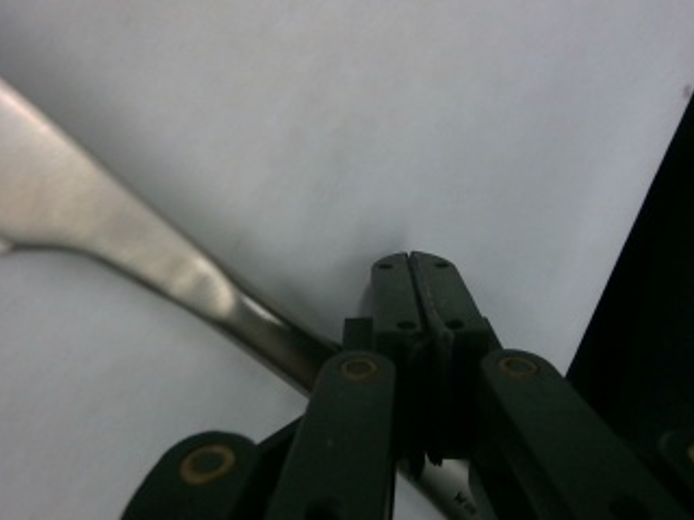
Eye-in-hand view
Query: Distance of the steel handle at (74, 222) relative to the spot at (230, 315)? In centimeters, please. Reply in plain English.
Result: The distance of the spot at (230, 315) from the steel handle at (74, 222) is about 2.8 cm.
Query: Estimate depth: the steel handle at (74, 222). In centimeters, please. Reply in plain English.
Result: Seen from the camera, the steel handle at (74, 222) lies at a depth of 7.6 cm.
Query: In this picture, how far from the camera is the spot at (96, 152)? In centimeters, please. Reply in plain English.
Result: Measured from the camera, the spot at (96, 152) is 9.4 cm away.
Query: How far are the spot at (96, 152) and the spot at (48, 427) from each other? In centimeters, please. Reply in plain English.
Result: The spot at (48, 427) lies at a distance from the spot at (96, 152) of about 5.5 cm.
